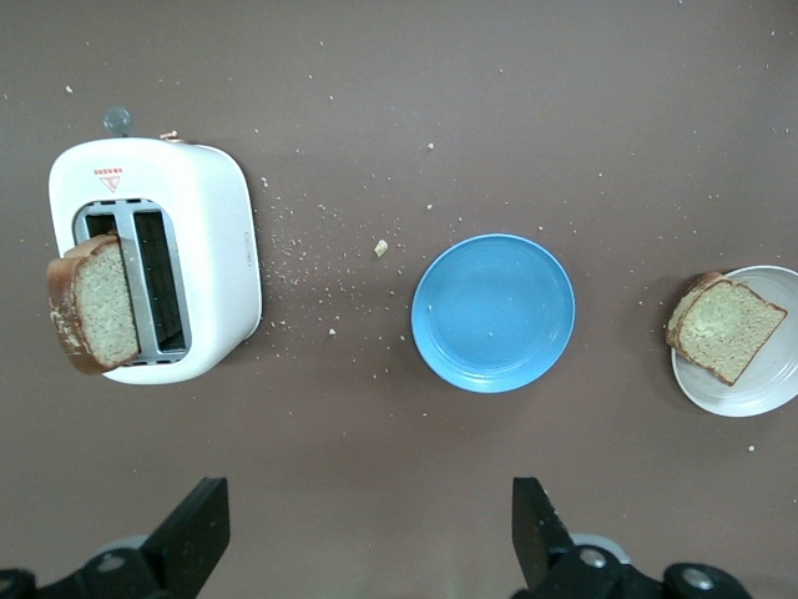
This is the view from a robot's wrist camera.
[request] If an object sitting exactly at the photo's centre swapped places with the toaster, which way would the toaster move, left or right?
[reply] right
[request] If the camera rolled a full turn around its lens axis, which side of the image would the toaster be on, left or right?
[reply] left
